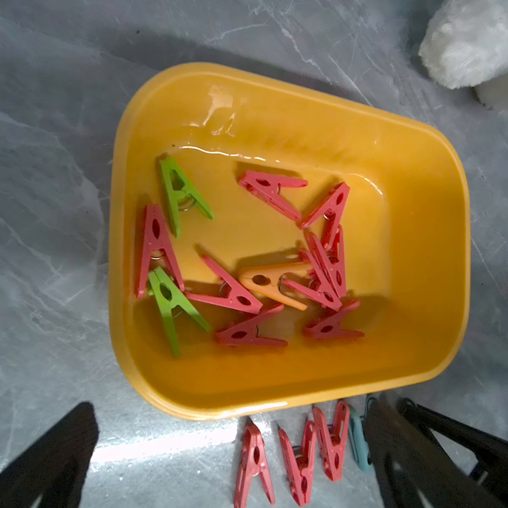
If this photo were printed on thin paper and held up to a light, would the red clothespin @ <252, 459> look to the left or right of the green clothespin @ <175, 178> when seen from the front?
right

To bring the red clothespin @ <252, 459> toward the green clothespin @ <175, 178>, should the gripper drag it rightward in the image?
no

